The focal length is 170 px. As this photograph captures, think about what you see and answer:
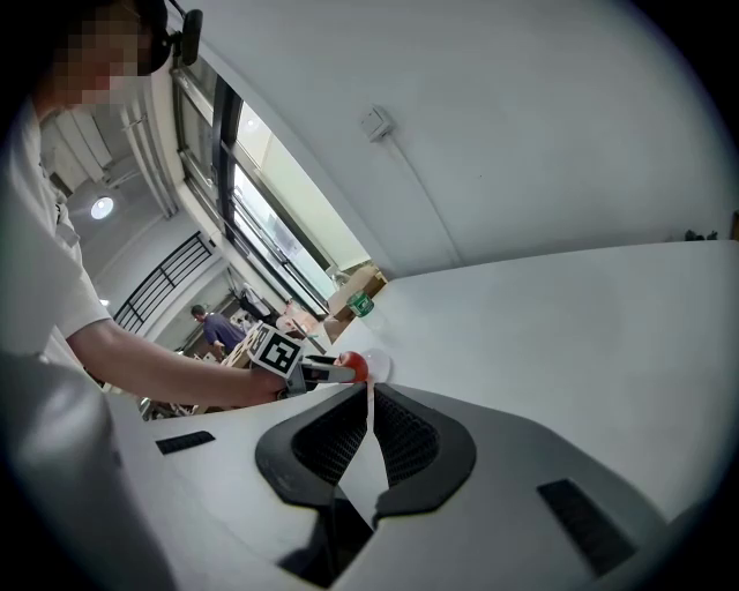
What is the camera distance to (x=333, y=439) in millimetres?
68

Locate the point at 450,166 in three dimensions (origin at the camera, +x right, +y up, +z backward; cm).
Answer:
(21.3, 34.7, -38.1)

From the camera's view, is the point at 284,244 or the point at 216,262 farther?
the point at 216,262

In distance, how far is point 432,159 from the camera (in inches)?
15.48

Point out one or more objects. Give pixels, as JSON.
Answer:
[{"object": "windows", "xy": [278, 225]}]

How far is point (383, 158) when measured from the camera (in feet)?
1.51

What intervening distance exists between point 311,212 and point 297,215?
210mm

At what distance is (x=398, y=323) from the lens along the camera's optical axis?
0.47 metres

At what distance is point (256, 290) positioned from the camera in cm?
328.1

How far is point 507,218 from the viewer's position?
0.38 meters

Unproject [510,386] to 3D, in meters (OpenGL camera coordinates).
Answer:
(0.192, -0.124, -0.186)

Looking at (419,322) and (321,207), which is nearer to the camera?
(419,322)

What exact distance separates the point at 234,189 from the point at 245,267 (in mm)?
1958

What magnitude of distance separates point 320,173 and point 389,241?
40.1cm

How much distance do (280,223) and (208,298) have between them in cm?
382.3

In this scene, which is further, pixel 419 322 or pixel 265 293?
pixel 265 293

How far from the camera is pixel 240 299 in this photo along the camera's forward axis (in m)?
3.18

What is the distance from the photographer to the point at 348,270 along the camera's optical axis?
1596 mm
